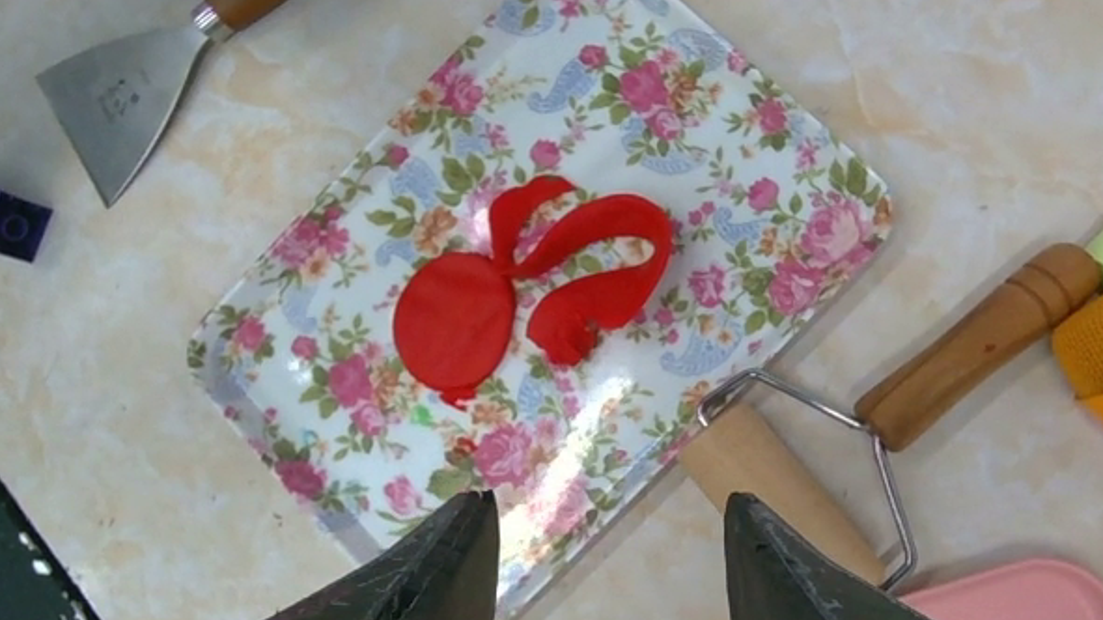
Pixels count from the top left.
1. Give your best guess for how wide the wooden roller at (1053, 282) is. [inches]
Approximately 1.0 in.
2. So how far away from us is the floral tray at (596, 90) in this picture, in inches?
Approximately 15.5 in.
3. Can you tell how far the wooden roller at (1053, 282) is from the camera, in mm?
Approximately 334 mm.
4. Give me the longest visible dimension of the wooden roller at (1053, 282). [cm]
Approximately 11.5 cm.
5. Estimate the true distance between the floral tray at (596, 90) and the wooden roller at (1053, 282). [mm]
Approximately 226 mm.
